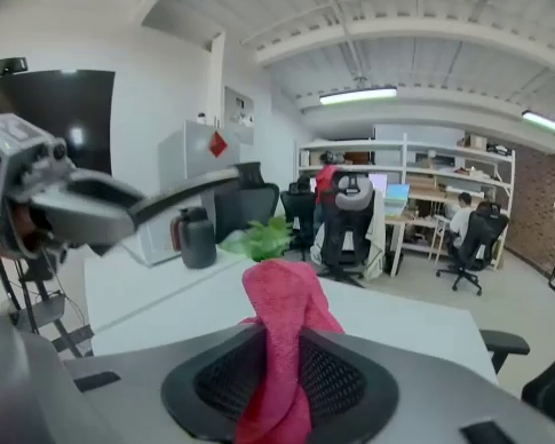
For this image, determine the depth of the red cloth at (x=283, y=326). Tell me briefly. Answer: I'd say 0.10 m.
Quick check: how far is the red cloth at (x=283, y=326) from the point at (x=375, y=268)? Tell me briefly. Answer: I get 1.59 m.
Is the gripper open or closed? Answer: Closed on a cloth
From where the camera sits, does the point at (x=295, y=183) lie nearer than the point at (x=239, y=212)? Return a boolean. Answer: false
Report the point-to-point distance between the point at (x=169, y=164) and the point at (x=239, y=212). Tell me briefly. Answer: Around 0.70 m, point to point.
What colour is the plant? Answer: The plant is green.
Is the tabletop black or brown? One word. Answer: White
